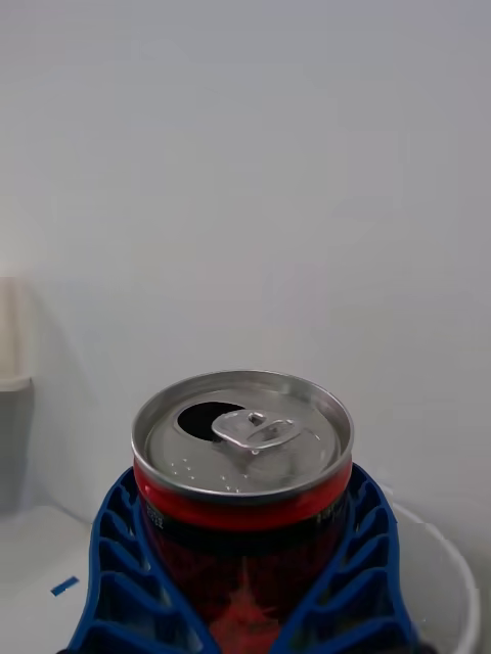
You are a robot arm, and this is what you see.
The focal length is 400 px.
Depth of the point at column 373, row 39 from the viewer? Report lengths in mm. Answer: 322 millimetres
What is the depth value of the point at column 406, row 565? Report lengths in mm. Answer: 316 millimetres
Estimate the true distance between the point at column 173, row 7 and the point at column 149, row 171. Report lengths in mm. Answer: 178 millimetres
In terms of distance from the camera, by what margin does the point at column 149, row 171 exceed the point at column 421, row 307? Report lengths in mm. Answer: 196 millimetres
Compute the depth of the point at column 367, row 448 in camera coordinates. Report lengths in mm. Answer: 349 millimetres
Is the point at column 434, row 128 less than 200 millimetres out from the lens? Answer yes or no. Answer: no
